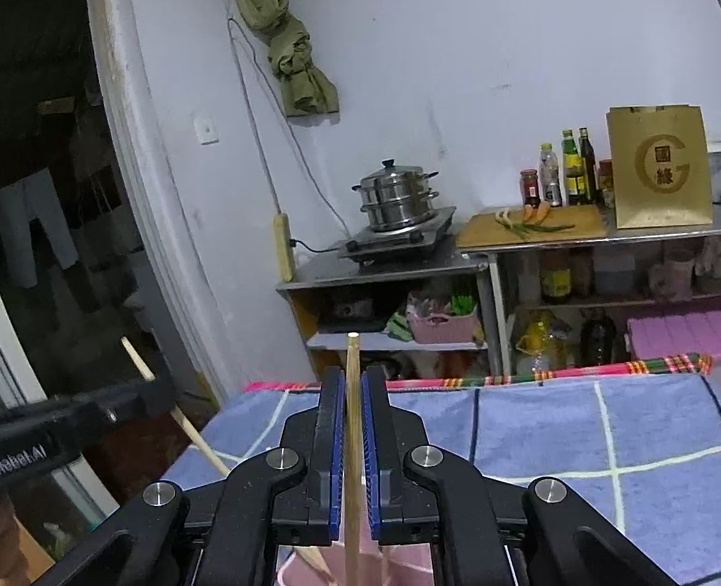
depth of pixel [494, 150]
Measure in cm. Around 134.7 cm
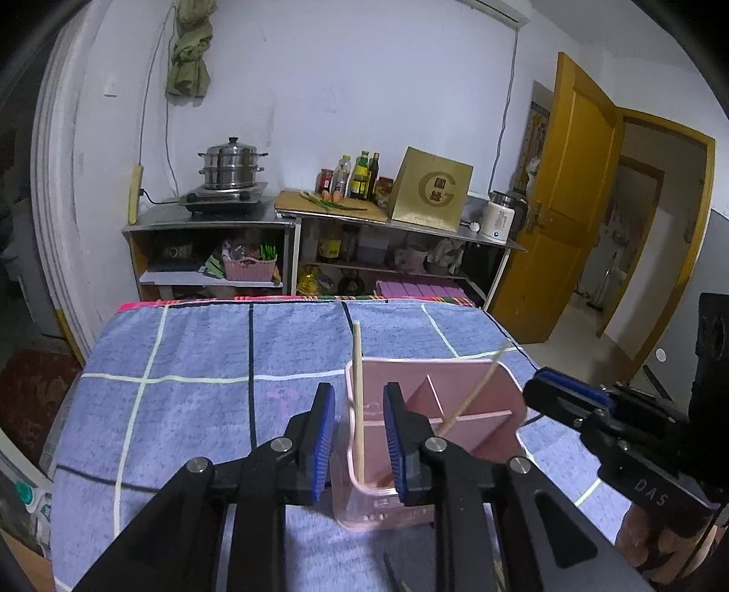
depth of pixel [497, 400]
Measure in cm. Around 22.6 cm
